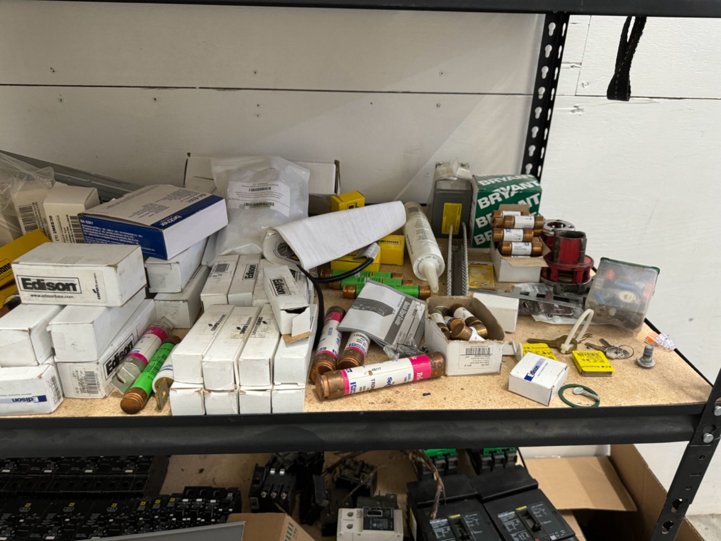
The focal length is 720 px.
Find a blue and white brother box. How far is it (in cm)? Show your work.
Pixel: (156, 220)
Endpoints: (81, 224), (227, 214)
Span in pixels = √((227 - 81)² + (224 - 214)²) = 146 px
Physical span ≈ 18.3 cm
Depth = focal length × physical span / span in pixels = 720 × 18.3 / 146 = 90.2 cm
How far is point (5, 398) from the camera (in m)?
0.784
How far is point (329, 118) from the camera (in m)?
1.180
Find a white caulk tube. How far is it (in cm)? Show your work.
Pixel: (423, 247)
Endpoints: (410, 203), (436, 292)
Span in pixels = √((436 - 410)² + (292 - 203)²) = 93 px
Physical span ≈ 13.3 cm
Depth = focal length × physical span / span in pixels = 720 × 13.3 / 93 = 103.0 cm
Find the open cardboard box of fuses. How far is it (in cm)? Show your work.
Pixel: (463, 349)
Endpoints: (427, 299), (497, 373)
Span in pixels = √((497 - 427)² + (373 - 299)²) = 102 px
Physical span ≈ 12.0 cm
Depth = focal length × physical span / span in pixels = 720 × 12.0 / 102 = 84.7 cm
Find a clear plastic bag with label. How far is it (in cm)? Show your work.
Pixel: (257, 198)
Endpoints: (217, 253), (286, 160)
Span in pixels = √((286 - 217)² + (253 - 160)²) = 116 px
Physical span ≈ 17.0 cm
Depth = focal length × physical span / span in pixels = 720 × 17.0 / 116 = 105.5 cm
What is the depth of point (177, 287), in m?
0.906
